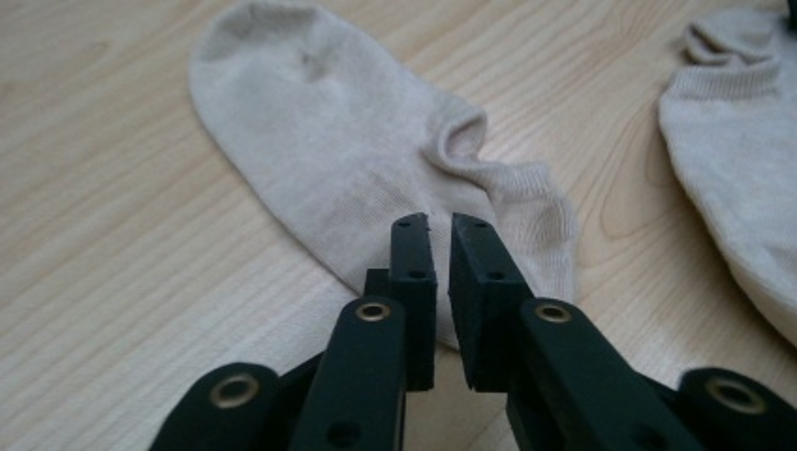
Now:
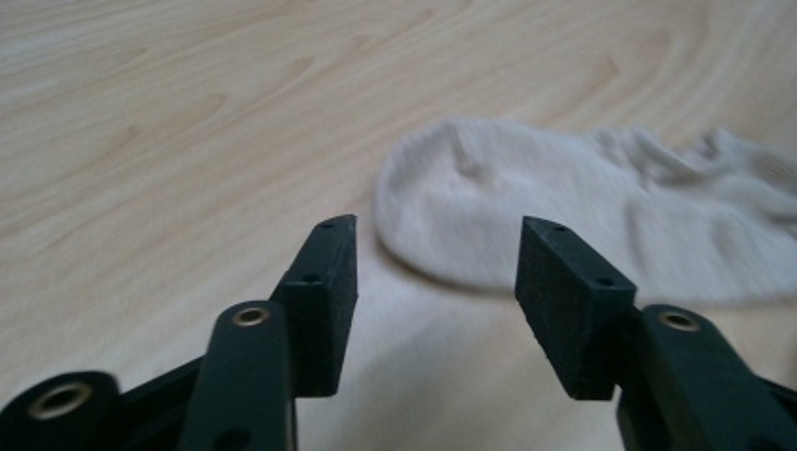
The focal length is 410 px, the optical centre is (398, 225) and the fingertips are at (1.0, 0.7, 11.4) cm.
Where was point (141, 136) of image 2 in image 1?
[18, 91]
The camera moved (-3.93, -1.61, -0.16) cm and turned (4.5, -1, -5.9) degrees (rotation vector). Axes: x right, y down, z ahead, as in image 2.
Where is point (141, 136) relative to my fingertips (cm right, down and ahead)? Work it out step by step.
Match in image 1: (18, 91)
Lens distortion: small
Corrected for the turn = (18, 91) rotated by (-4.5, 1, 5.9) degrees = (54, 91)
Disparity in x = 54 - 141 = -87 px
Pixels from centre = 54 - 398 = -344 px
Depth = (focal length * move right - pixels from centre * move ahead) / disparity = (410 * (-3.93) - (-344) * (-0.16)) / (-87) = (-1611.3 - 55.04) / (-87) = -1666.34 / (-87) = 19.2 cm
Right of the camera = (x - centre x) * depth / focal length = (141 - 398) * 19.2 / 410 = -12.0 cm
Down from the camera = (y - centre y) * depth / focal length = (136 - 225) * 19.2 / 410 = -4.2 cm
From the fingertips = (right, down, depth) - fingertips = (-12.0, -4.2, 19.2) - (1.0, 0.7, 11.4) = (-13.0, -4.9, 7.8) cm
Would closing now pinch that exact spot? no
